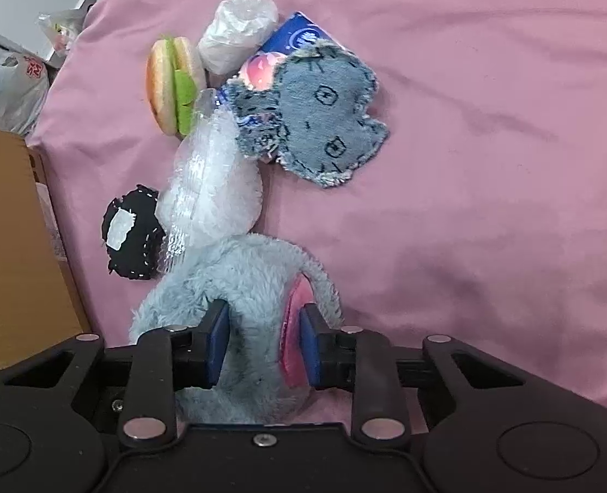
Input: Find the distance between the small plastic-wrapped roll at [236, 29] and the camera. [inches]
Output: Looks like 7.2 inches.
Input: Which one's nearer, the denim patch toy at [319, 120] or the fluffy grey-blue plush at [247, 278]?
Output: Should be the fluffy grey-blue plush.
Input: Distance of the burger plush at [173, 87] from the lens (inches)?
Output: Approximately 7.4 inches.
Input: I'd like the distance from the camera to the surface at [450, 97]. [inches]
Output: Roughly 6.6 inches.
Input: Could you work out the distance between the small plastic-wrapped roll at [236, 29] and the burger plush at [173, 87] (inches)?
Output: Roughly 1.7 inches in a straight line.
Input: what depth is the surface at [492, 114] at
[inches]
Output: Looks like 6.2 inches.
Input: In this picture, how far from the camera is the surface at [46, 209] (inches)?
Output: That's 10.1 inches.
Input: Is the surface at [18, 293] set back farther from the camera than the surface at [539, 74]? Answer yes or no.
Output: Yes
